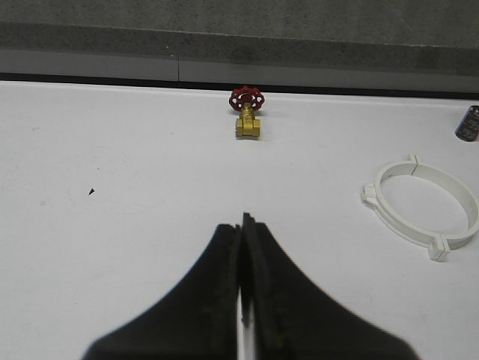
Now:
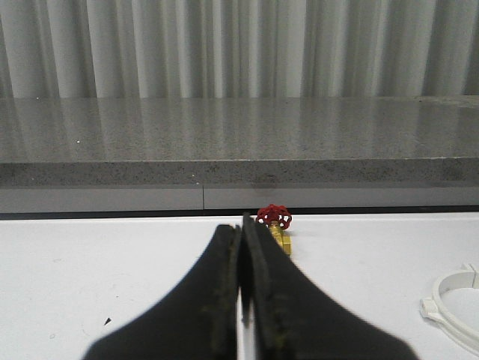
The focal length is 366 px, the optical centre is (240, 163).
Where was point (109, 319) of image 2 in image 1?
[93, 190]
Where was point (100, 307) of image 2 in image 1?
[84, 178]
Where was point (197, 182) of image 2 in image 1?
[172, 54]
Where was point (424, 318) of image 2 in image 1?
[363, 200]
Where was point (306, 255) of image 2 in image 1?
[273, 137]
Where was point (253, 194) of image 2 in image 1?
[229, 70]
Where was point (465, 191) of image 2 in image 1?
[434, 78]
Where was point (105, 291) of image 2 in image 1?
[87, 163]
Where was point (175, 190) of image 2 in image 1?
[149, 60]
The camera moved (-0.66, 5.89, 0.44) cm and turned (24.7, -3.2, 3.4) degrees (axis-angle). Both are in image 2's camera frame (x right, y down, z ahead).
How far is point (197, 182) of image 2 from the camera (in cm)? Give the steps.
Same point in image 1: (172, 54)
Lens distortion: small
Without the rotation = (172, 54) rotated by (-24.7, 3.2, -3.4) degrees = (193, 219)
Parallax in y = 219 - 182 = 37 px
Pixels from centre = 219 - 163 = 56 px
Depth = (focal length × move down - pixels from centre × move ahead) / parallax = (366 × 5.89 - 56 × 0.44) / 37 = (2155.74 - 24.64) / 37 = 2131.1 / 37 = 57.6 cm
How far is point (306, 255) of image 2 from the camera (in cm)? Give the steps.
Same point in image 1: (273, 137)
Lens distortion: small
Without the rotation = (273, 137) rotated by (-24.7, 3.2, -3.4) degrees = (300, 298)
Parallax in y = 298 - 255 = 43 px
Pixels from centre = 298 - 163 = 135 px
Depth = (focal length × move down - pixels from centre × move ahead) / parallax = (366 × 5.89 - 135 × 0.44) / 43 = (2155.74 - 59.4) / 43 = 2096.34 / 43 = 48.8 cm
